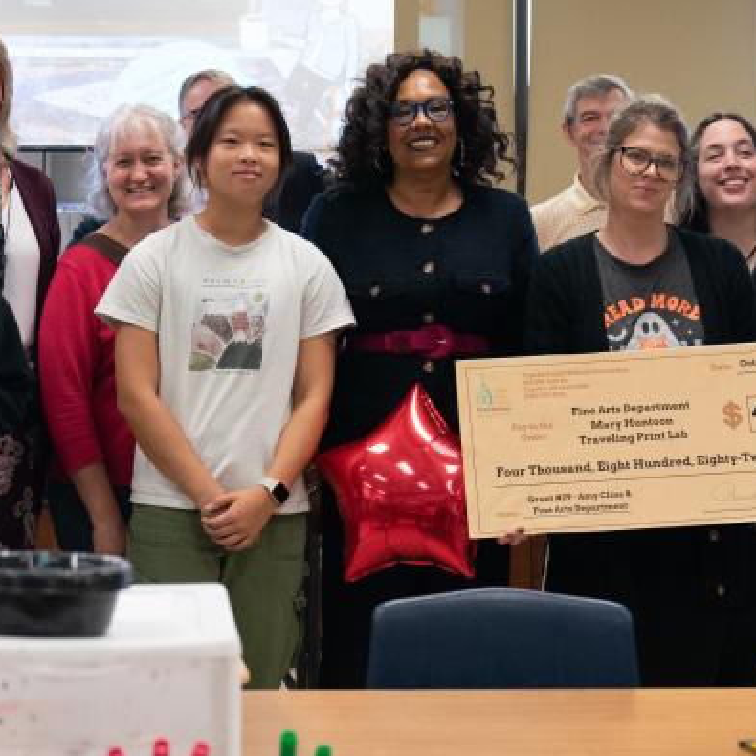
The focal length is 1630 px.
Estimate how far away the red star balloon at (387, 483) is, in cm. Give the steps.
Edges: (416, 384), (416, 565)
Real span: about 34.6 cm
Apparent span = 565 - 384 = 181 px
Distance from the camera = focal length * real span / apparent span = 1630 * 34.6 / 181 = 311.6 cm
